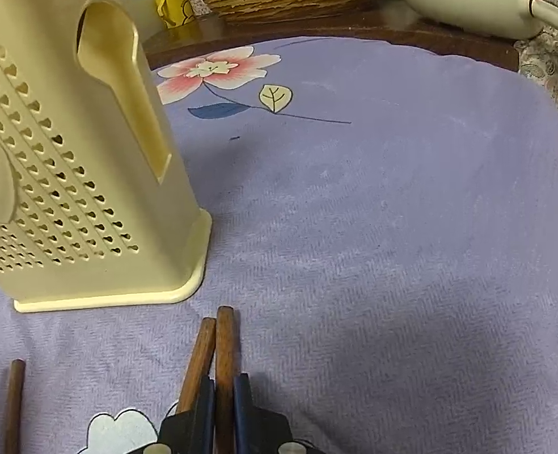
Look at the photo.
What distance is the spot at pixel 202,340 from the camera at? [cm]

13.4

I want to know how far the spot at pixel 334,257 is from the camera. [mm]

158

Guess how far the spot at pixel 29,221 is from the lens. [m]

0.117

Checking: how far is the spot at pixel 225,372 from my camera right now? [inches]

4.8

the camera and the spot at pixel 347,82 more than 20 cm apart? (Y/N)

Y

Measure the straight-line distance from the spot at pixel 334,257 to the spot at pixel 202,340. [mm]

69

